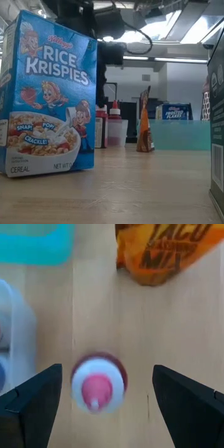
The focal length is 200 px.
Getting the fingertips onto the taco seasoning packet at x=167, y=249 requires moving 42 millimeters to the right, 65 millimeters up and 49 millimeters forward.
